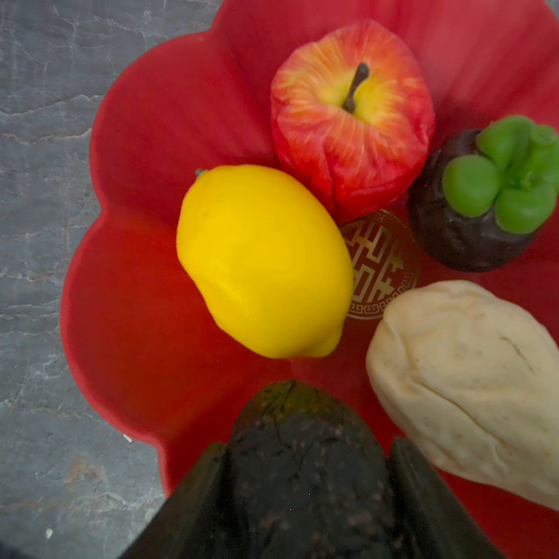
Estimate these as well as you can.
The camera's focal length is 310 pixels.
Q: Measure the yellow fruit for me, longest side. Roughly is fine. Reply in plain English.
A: Roughly 9 centimeters at its longest.
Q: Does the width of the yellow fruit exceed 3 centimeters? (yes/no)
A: yes
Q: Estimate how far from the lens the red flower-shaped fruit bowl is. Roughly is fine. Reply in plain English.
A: 13 centimeters or so.
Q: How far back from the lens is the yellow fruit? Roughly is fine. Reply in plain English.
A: The camera is 11 centimeters from the yellow fruit.
